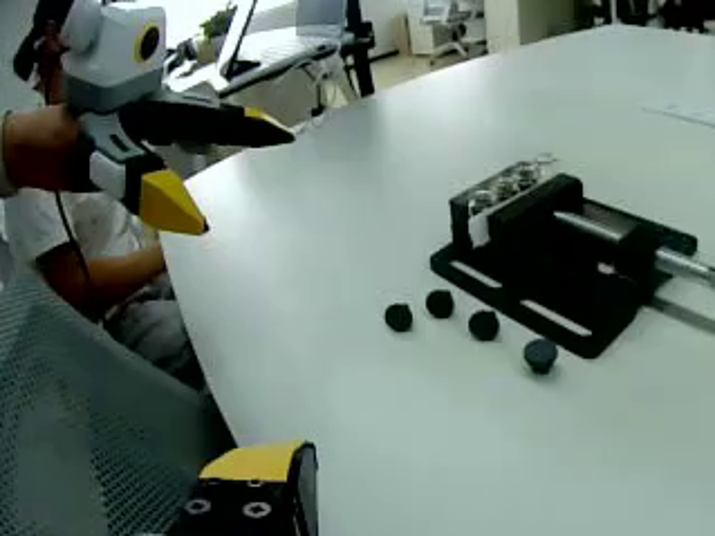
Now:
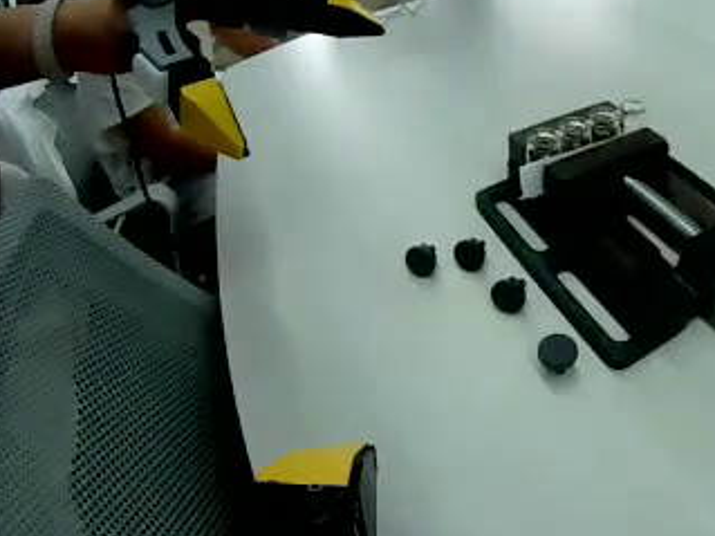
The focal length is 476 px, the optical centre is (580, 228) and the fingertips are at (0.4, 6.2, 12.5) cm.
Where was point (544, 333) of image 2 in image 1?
[523, 344]
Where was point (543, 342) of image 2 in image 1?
[526, 348]
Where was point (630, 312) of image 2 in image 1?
[587, 314]
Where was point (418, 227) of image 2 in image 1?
[386, 296]
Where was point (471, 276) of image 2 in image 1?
[445, 321]
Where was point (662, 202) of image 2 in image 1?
[589, 223]
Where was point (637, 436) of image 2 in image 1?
[624, 401]
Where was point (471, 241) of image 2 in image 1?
[438, 292]
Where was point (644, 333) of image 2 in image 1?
[603, 327]
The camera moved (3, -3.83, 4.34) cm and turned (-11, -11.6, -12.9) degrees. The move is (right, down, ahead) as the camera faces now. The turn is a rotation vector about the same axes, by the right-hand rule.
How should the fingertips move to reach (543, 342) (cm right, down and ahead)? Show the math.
Same point in image 1: (526, 348)
Lens distortion: small
Corrected for the turn = (526, 348) rotated by (11, 11.6, 12.9) degrees = (608, 250)
Shift in y = 250 − 342 = -92 px
Pixels from centre = 250 − 228 = 22 px
Depth = (focal length × move down − pixels from centre × move ahead) / shift = (476 × (-3.83) − 22 × 4.34) / (-92) = (-1823.08 − 95.48) / (-92) = -1918.56 / (-92) = 20.9 cm
Right of the camera = (x − centre x) × depth / focal length = (543 − 580) × 20.9 / 476 = -1.6 cm
Down from the camera = (y − centre y) × depth / focal length = (342 − 228) × 20.9 / 476 = 5.0 cm
From the fingertips = (right, down, depth) − fingertips = (-1.6, 5.0, 20.9) − (0.4, 6.2, 12.5) = (-2.0, -1.2, 8.4) cm
Is that point where the fingertips would close? no
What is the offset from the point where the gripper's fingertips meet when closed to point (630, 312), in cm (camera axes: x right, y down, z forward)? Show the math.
Same point in image 1: (587, 314)
Lens distortion: small
Corrected for the turn = (587, 314) rotated by (11, 11.6, 12.9) degrees = (674, 233)
Shift in y = 233 − 312 = -79 px
Pixels from centre = 233 − 228 = 5 px
Depth = (focal length × move down − pixels from centre × move ahead) / shift = (476 × (-3.83) − 5 × 4.34) / (-79) = (-1823.08 − 21.7) / (-79) = -1844.78 / (-79) = 23.4 cm
Right of the camera = (x − centre x) × depth / focal length = (630 − 580) × 23.4 / 476 = 2.5 cm
Down from the camera = (y − centre y) × depth / focal length = (312 − 228) × 23.4 / 476 = 4.1 cm
From the fingertips = (right, down, depth) − fingertips = (2.5, 4.1, 23.4) − (0.4, 6.2, 12.5) = (2.1, -2.1, 10.9) cm
Is that point where the fingertips would close? no
